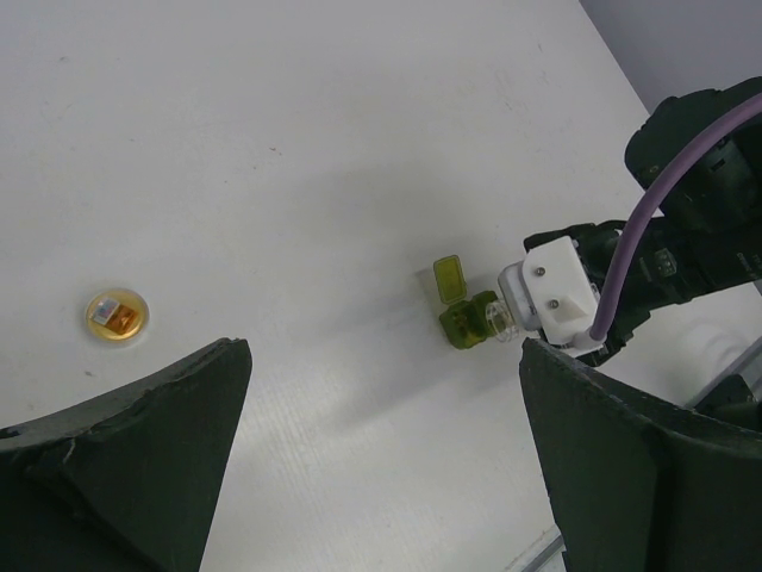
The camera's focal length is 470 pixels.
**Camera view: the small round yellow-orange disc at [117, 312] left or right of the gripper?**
Left.

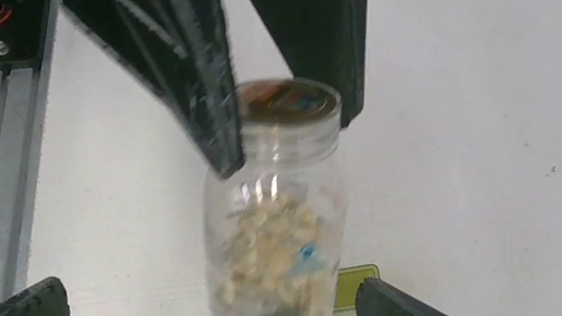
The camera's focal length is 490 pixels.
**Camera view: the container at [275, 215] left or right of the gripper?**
Right.

